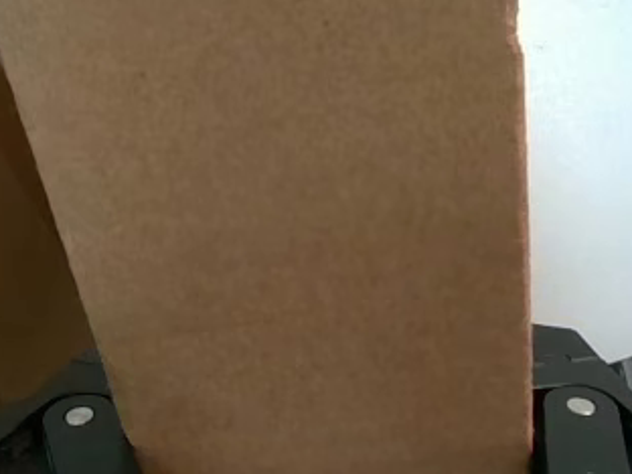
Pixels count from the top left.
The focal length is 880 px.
Query: distance from camera to the spot at x=298, y=177 in cm? A rough figure will do. Say it as you would aloud.
Result: Ten centimetres
Query: what is distance of the spot at x=327, y=418 to the camera
Report lengths in cm. A rough figure will do. Say it as you would aloud.
Result: Eleven centimetres
Query: Guess how far the spot at x=462, y=404 is from the lens. Report lengths in cm. A rough figure will do. Say it as you would aloud.
Result: Eleven centimetres
Query: What distance separates the spot at x=321, y=337 from the camera in cm? A rough figure will do. Say it as you would aloud.
Result: Eleven centimetres
